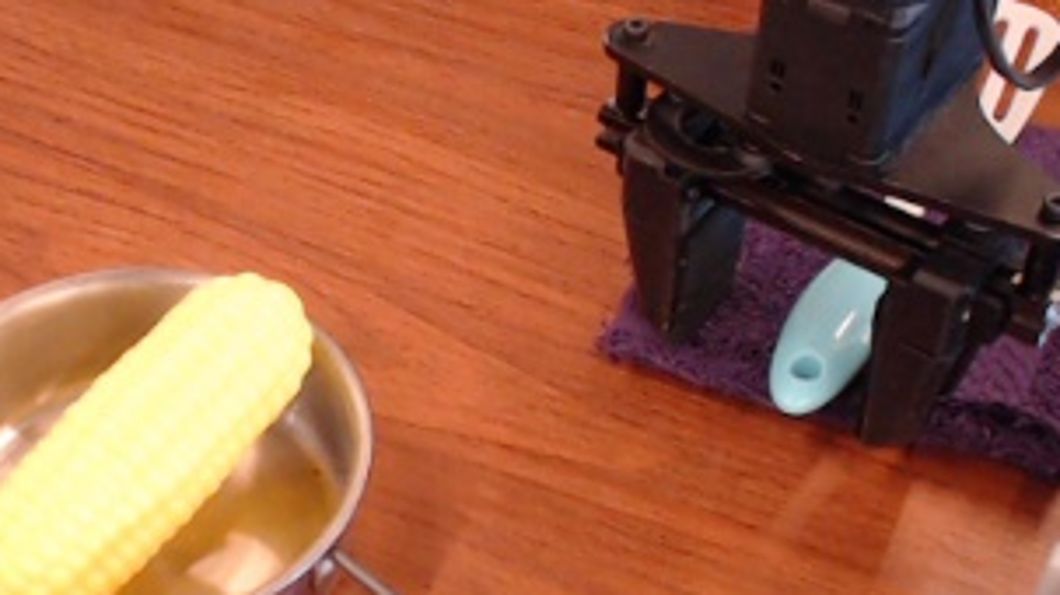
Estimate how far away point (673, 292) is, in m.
0.447
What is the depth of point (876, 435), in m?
0.433
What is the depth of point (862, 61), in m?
0.383
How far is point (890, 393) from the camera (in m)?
0.422
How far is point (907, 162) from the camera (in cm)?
40.0
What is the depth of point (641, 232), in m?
0.442
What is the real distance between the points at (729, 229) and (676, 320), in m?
0.023
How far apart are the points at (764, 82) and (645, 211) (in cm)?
4.6
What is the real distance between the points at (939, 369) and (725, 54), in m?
0.075
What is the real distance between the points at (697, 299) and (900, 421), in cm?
5.5
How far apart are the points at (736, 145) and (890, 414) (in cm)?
6.3
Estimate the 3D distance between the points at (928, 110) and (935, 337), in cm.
4.3
